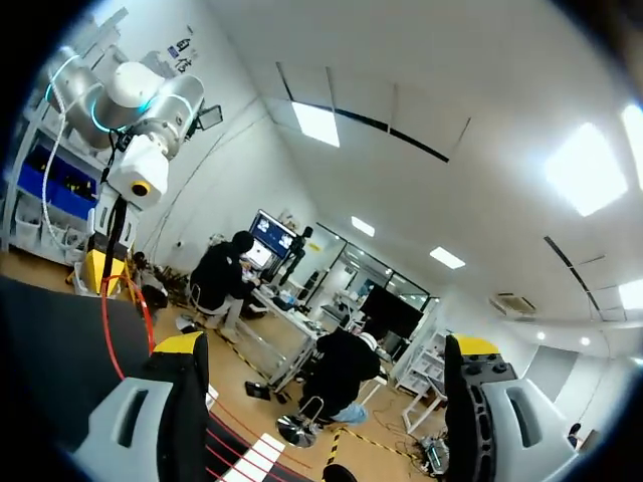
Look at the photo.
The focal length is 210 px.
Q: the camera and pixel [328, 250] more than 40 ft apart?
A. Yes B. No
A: B
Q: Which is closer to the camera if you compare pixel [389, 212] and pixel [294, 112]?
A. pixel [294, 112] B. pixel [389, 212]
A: A
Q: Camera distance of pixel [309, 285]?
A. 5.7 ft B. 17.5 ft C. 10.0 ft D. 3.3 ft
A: B
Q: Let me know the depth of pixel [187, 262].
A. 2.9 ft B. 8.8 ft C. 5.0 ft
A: B
